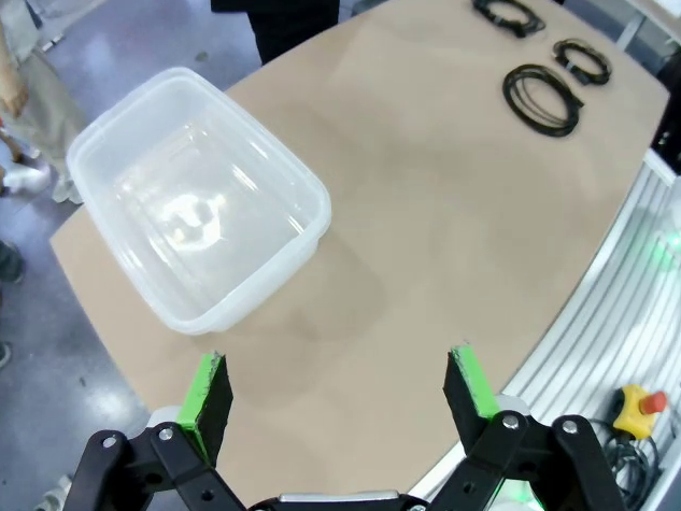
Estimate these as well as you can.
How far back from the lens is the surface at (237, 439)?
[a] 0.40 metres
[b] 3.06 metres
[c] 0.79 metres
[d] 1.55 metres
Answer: [a] 0.40 metres
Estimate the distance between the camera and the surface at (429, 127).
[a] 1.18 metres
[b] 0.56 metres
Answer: [b] 0.56 metres
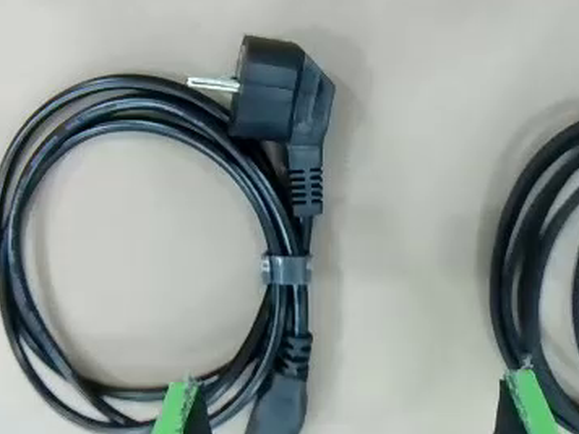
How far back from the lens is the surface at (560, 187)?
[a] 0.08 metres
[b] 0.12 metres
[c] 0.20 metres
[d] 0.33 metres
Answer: [c] 0.20 metres
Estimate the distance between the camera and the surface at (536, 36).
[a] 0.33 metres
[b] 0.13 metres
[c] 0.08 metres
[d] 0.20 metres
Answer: [d] 0.20 metres
